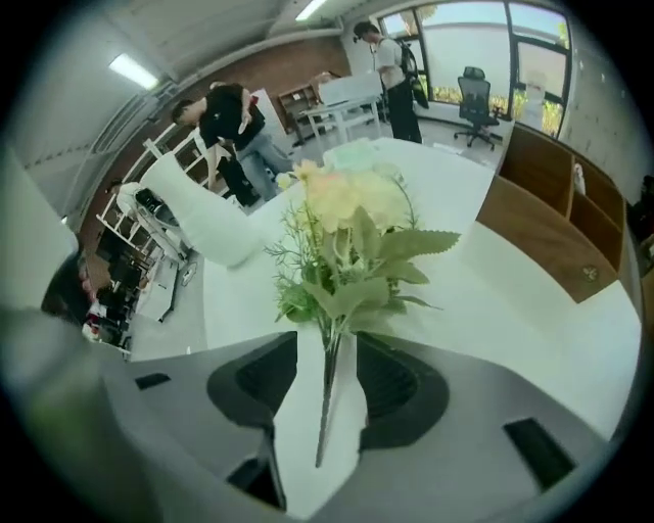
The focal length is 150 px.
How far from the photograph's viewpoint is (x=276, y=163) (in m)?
1.387

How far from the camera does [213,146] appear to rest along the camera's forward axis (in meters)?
1.057

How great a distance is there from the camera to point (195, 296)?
4.921 feet

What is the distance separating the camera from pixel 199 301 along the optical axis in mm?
1417

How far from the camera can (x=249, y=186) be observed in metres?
2.105

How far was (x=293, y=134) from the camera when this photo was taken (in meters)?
3.043

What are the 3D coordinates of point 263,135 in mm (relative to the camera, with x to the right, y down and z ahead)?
(-597, -1167, 1156)

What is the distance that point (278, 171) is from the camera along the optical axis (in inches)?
57.82

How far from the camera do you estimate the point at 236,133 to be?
105.6 centimetres
